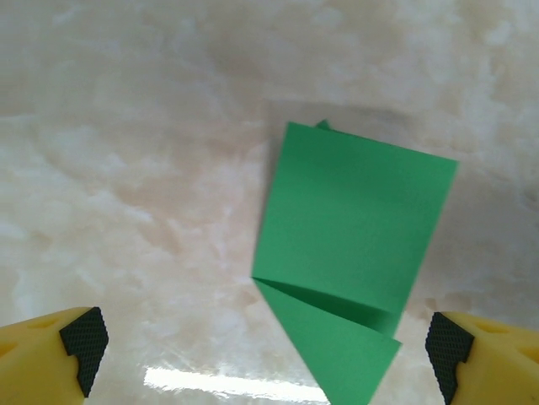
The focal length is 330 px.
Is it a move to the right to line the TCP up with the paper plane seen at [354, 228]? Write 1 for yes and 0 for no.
1
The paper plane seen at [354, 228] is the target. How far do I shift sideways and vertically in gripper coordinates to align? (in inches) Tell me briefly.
Move 2.0 in right and 1.0 in down.
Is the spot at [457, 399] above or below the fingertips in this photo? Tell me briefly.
In the photo, the spot at [457, 399] is below the fingertips.
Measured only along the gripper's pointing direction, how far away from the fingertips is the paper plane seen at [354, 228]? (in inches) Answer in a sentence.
The approach depth from the fingertips to the paper plane seen at [354, 228] is about 3.9 in.
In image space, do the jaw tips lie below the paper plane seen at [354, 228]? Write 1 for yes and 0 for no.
1.
